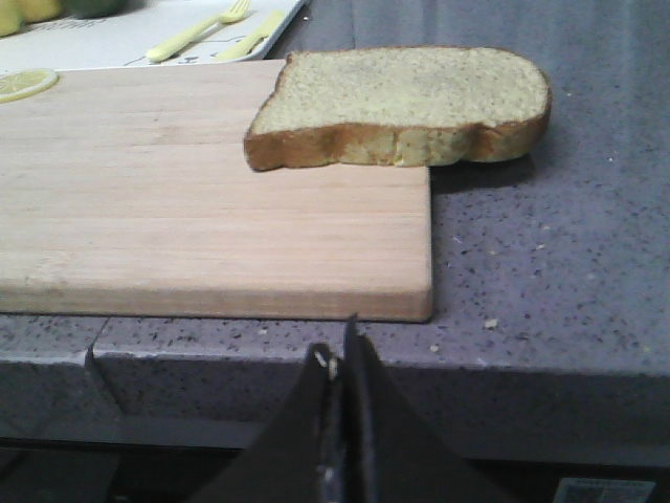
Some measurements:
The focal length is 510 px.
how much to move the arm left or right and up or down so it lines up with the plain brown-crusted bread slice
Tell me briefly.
You'd go 0.021 metres right and 0.044 metres up.

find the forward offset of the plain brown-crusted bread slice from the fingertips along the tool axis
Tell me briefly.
Looks like 0.158 metres.

